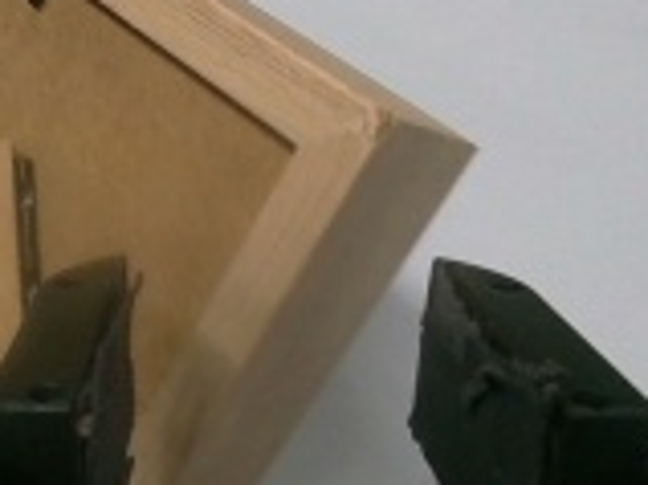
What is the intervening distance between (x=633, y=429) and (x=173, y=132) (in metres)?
0.078

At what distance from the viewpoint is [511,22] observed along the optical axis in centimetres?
29.8

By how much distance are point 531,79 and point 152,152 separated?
0.175 meters

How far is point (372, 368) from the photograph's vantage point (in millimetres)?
205

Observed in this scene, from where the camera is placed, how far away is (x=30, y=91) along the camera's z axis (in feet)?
0.465

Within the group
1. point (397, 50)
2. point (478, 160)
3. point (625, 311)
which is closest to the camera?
point (625, 311)

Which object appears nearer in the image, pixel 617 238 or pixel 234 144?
pixel 234 144

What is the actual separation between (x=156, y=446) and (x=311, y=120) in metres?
0.048

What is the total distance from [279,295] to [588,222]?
5.84 inches

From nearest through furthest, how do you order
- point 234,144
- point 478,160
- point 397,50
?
point 234,144 → point 478,160 → point 397,50

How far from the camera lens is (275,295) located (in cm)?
11.0

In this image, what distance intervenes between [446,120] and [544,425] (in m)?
0.198

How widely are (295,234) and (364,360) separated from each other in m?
0.103

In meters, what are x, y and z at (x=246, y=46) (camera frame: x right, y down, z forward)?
(-0.010, -0.025, 0.114)

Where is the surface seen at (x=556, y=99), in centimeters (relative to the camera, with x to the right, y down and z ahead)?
(6.6, -4.1, 27.2)

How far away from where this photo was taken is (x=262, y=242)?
4.36 inches

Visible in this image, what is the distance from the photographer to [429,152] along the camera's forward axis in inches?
4.63

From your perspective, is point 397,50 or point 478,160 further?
point 397,50

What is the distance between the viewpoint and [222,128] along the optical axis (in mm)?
123

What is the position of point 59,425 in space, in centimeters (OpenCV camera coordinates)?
(-2.1, 1.4, 6.7)

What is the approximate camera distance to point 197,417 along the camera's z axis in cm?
11.4

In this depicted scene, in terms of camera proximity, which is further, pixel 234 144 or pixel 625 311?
pixel 625 311

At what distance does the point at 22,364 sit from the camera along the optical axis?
0.239 ft
